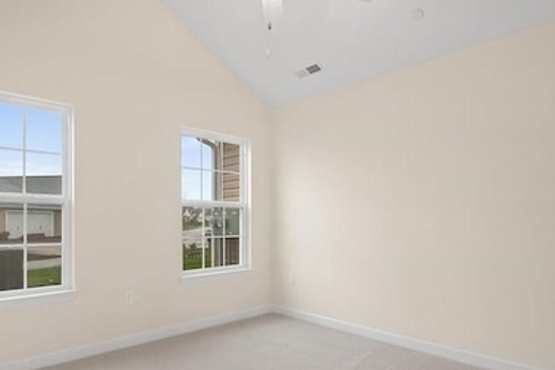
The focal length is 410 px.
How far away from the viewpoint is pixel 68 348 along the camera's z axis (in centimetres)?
323

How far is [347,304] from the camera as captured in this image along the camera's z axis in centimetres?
407

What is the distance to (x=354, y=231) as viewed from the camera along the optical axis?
13.3 ft

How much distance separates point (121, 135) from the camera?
145 inches

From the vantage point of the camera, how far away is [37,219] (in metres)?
3.27

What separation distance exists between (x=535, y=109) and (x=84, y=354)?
3.96m

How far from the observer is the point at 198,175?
4.38 m

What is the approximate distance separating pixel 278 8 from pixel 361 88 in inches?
68.5

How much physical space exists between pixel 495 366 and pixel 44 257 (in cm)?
364

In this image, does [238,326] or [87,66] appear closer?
[87,66]

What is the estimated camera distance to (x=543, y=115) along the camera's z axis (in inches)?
116

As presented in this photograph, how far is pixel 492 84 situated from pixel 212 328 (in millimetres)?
3355

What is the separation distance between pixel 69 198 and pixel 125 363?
1409mm

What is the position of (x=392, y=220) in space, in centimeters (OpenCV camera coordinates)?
(106, 34, 376)

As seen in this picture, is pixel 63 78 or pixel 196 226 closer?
pixel 63 78

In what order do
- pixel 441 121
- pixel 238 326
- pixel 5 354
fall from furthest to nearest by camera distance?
pixel 238 326 > pixel 441 121 > pixel 5 354

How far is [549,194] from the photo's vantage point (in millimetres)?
2881

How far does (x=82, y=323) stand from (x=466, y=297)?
3.15m

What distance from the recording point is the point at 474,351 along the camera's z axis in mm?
3152

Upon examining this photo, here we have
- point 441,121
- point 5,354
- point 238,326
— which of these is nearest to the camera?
point 5,354

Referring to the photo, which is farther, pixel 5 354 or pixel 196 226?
pixel 196 226

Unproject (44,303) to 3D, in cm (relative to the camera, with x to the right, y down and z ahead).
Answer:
(-181, 93, 315)

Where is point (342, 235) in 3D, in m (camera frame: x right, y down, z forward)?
(0.67, 0.53, 4.16)
